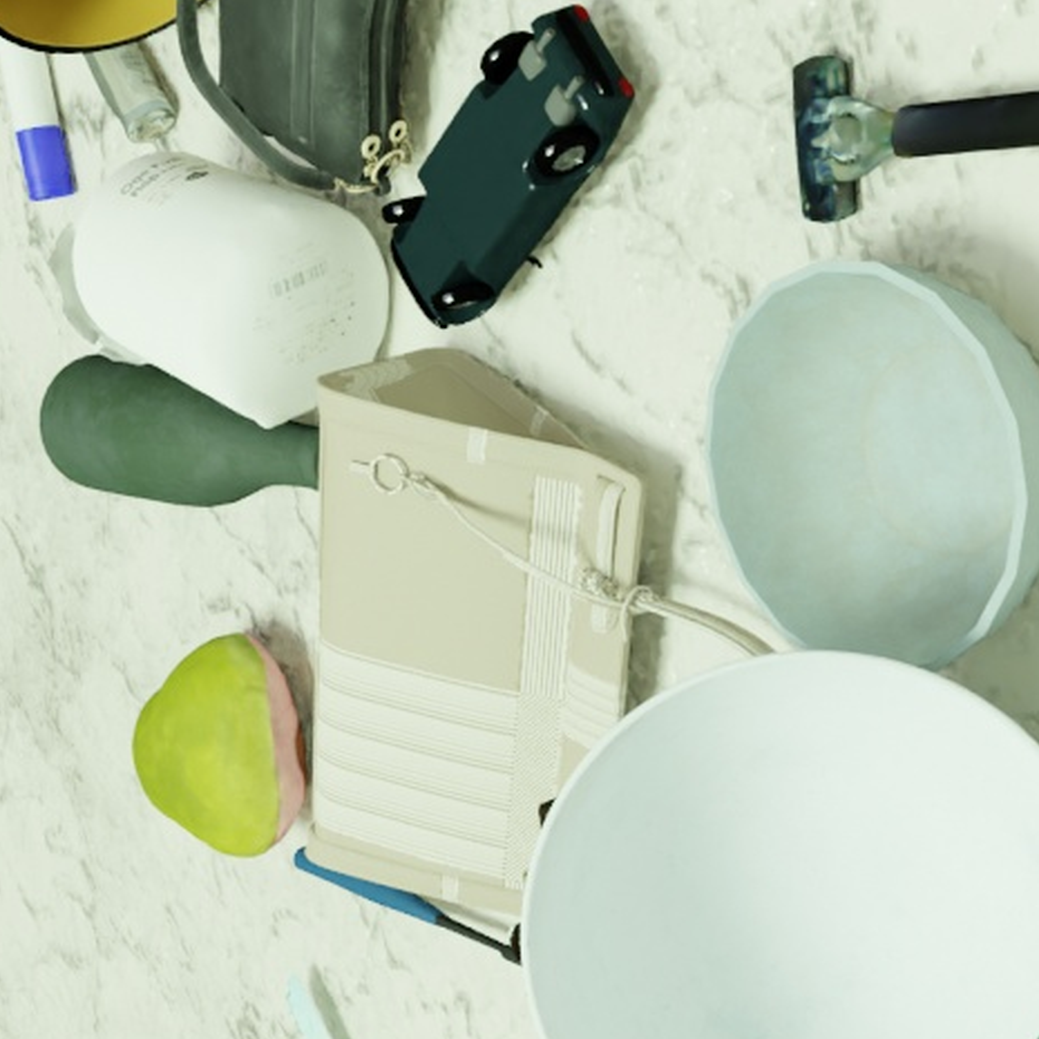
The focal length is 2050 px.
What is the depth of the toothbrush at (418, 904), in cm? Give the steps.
Edges: (293, 864), (519, 946)
Physical size across the line of sight: about 9.1 cm
Size in pixels = sqrt((519 - 293)^2 + (946 - 864)^2) = 240 px
Depth = focal length * physical size / size in pixels = 2050 * 9.1 / 240 = 77.7 cm
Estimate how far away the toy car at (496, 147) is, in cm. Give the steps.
Edges: (588, 14), (422, 311)
Physical size across the line of sight: about 10.2 cm
Size in pixels = sqrt((588 - 422)^2 + (311 - 14)^2) = 340 px
Depth = focal length * physical size / size in pixels = 2050 * 10.2 / 340 = 61.5 cm
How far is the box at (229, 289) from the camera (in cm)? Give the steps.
Edges: (74, 199), (381, 349)
Physical size across the line of sight: about 12.1 cm
Size in pixels = sqrt((381 - 74)^2 + (349 - 199)^2) = 342 px
Depth = focal length * physical size / size in pixels = 2050 * 12.1 / 342 = 72.5 cm
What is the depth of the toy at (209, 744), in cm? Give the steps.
Edges: (240, 632), (238, 858)
Physical size across the line of sight: about 9.1 cm
Size in pixels = sqrt((240 - 238)^2 + (858 - 632)^2) = 226 px
Depth = focal length * physical size / size in pixels = 2050 * 9.1 / 226 = 82.5 cm
